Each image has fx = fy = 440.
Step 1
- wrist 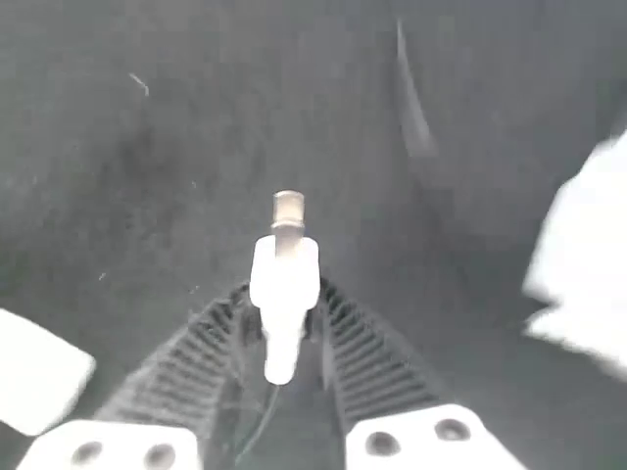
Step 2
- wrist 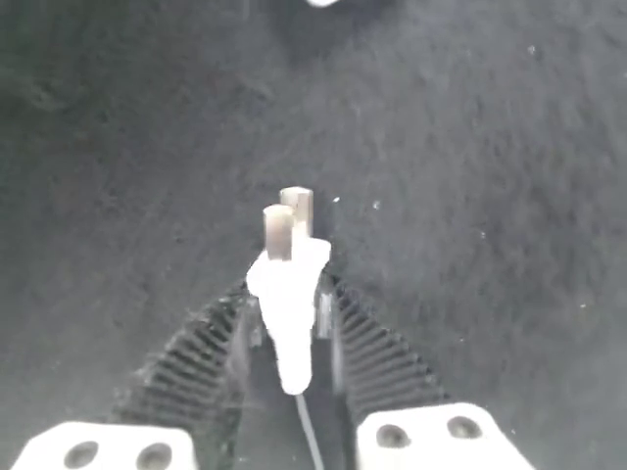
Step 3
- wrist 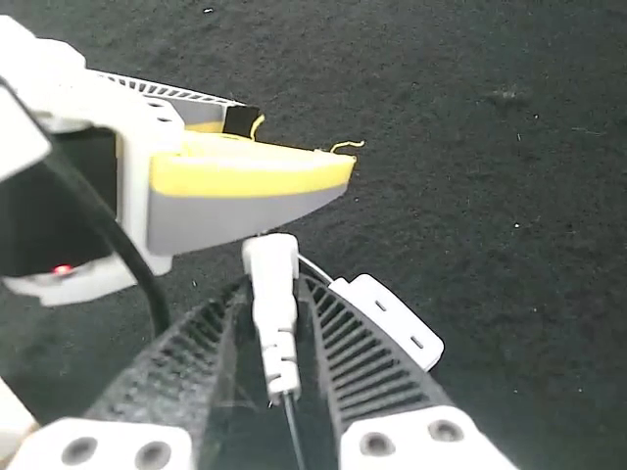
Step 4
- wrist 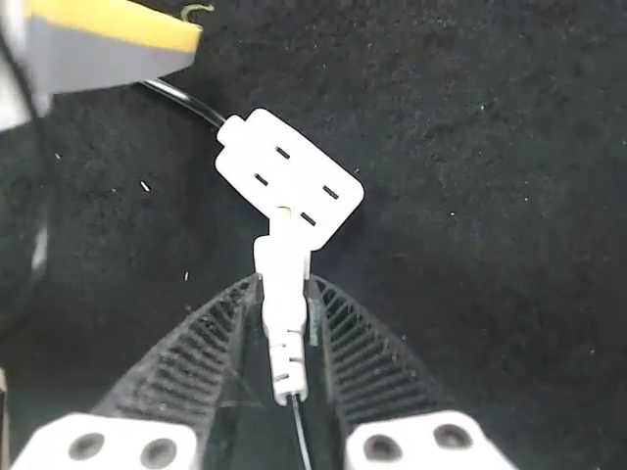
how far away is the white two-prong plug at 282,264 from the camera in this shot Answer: Around 0.125 meters.
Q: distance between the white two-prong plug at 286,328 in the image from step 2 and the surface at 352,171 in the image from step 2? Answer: That's roughly 0.043 meters.
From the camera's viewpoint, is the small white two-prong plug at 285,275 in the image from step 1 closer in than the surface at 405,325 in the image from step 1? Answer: yep
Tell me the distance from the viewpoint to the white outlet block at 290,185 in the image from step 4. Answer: Close to 0.149 meters.
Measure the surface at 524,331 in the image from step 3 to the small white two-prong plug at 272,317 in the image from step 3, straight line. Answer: Roughly 0.137 meters in a straight line.
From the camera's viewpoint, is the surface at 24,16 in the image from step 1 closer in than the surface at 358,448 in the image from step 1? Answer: nope
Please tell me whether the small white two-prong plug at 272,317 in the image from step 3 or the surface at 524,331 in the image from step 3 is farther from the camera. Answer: The surface at 524,331 in the image from step 3 is the more distant one.
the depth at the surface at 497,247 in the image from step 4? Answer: Around 0.164 meters.
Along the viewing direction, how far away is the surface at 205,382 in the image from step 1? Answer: That's 0.087 meters.
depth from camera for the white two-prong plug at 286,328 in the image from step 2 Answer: I'd estimate 0.113 meters.
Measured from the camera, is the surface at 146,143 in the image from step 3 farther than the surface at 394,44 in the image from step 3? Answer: nope
